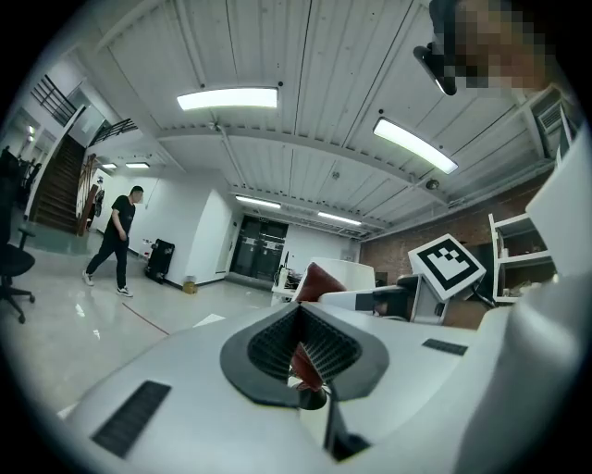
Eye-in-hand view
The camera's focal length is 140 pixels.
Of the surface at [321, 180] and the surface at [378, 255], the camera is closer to the surface at [321, 180].
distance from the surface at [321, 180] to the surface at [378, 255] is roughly 3.01 metres
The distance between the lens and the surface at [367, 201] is 3.07 metres.
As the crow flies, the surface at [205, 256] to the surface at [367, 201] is 4.09 metres.
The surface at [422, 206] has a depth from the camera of 2.57 metres.
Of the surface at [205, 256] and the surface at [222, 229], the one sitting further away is the surface at [222, 229].
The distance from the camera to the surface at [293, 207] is 4.32 metres.
